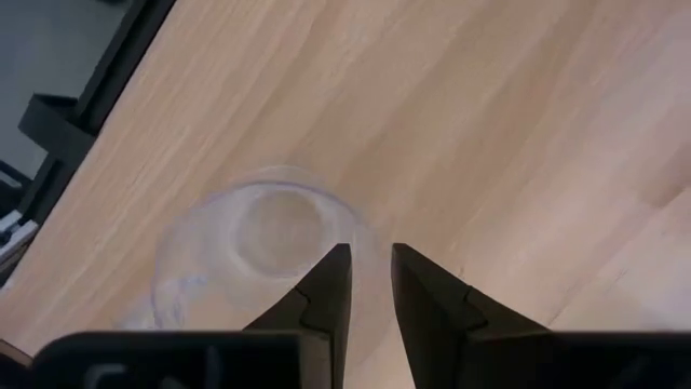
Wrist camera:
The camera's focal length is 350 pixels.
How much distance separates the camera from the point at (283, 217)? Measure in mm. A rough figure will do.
203mm or so.
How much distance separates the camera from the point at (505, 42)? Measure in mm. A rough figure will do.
179mm or so.
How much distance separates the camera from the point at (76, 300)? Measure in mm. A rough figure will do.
218mm or so.
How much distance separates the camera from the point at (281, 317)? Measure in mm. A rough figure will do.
63mm or so.
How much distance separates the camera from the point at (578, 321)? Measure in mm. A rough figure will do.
258mm or so.
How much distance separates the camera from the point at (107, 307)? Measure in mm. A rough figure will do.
218mm or so.
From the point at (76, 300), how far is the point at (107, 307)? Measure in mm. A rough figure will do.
About 20mm apart.
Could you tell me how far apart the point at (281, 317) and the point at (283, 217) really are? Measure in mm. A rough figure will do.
Roughly 143mm.
